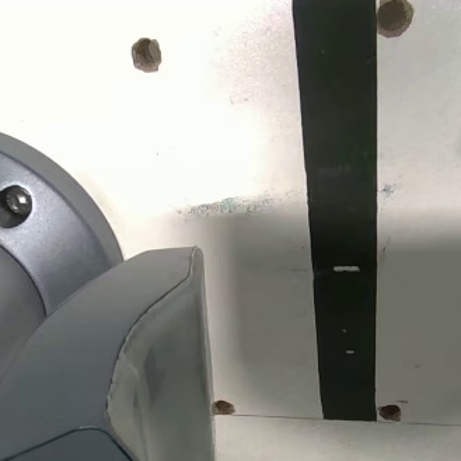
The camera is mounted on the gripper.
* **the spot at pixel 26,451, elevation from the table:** 112 mm
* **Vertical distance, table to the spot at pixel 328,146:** 0 mm
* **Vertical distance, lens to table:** 155 mm
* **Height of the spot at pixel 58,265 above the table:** 18 mm
